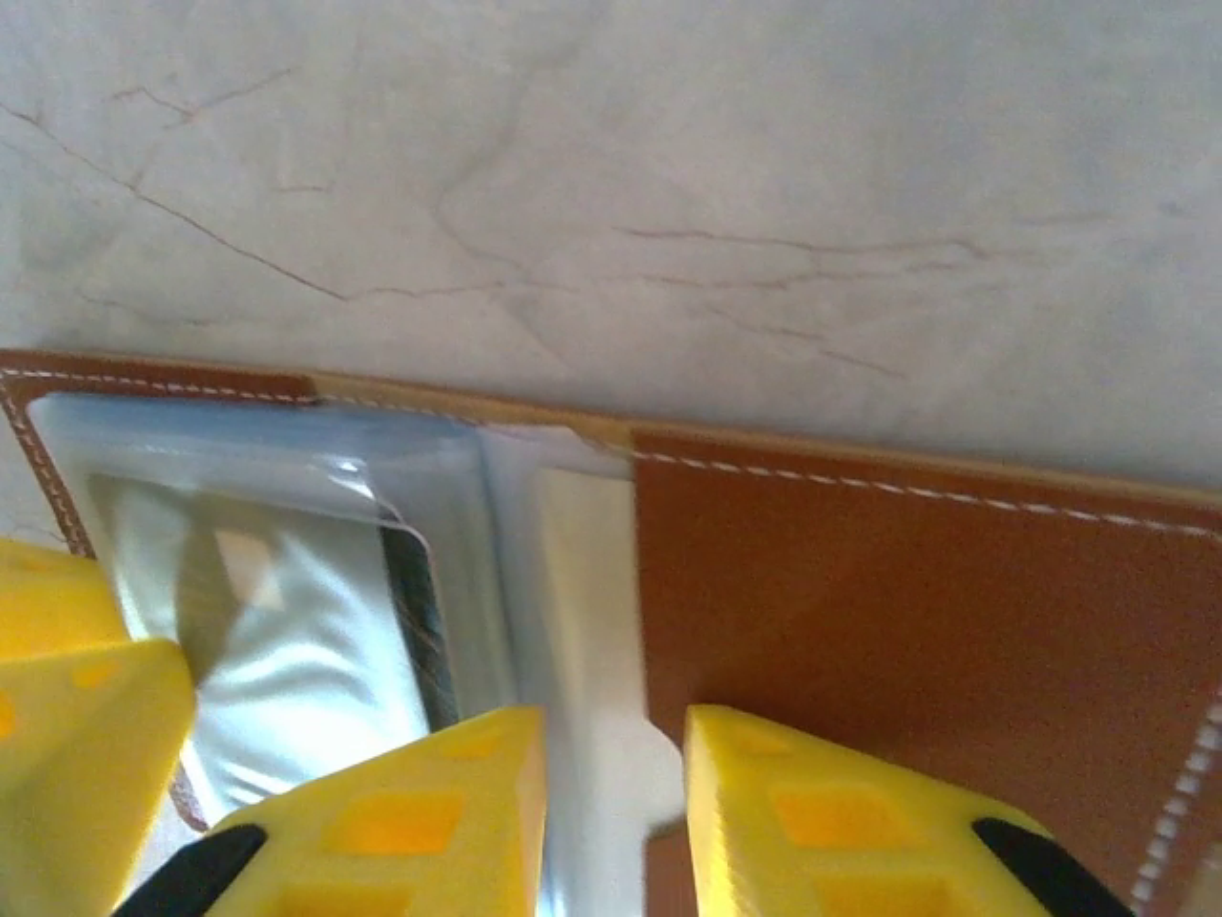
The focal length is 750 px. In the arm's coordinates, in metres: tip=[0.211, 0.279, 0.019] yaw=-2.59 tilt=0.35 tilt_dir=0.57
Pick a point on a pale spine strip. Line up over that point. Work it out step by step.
Pale spine strip: at (583, 612)
Going straight down, the gripper lands at: (628, 712)
Gap right in the picture ≈ -0.006 m
Gap up in the picture ≈ 0.014 m
Picture right, in the arm's axes = (cos(yaw), sin(yaw)) = (cos(-2.59), sin(-2.59)) = (-0.852, -0.524)
Picture up, in the arm's axes = (-sin(yaw), cos(yaw)) = (0.524, -0.852)
Move = gap right · picture right + gap up · picture up = -0.006 · (-0.852, -0.524) + 0.014 · (0.524, -0.852) = (0.012, -0.009) m
Target = tip + move = (0.211, 0.279) + (0.012, -0.009) = (0.223, 0.270) m
Distance to move = √(0.012² + (-0.009)²) = 0.015 m
Lined up already (within 0.02 m)? 0.015 < 0.02, so yes
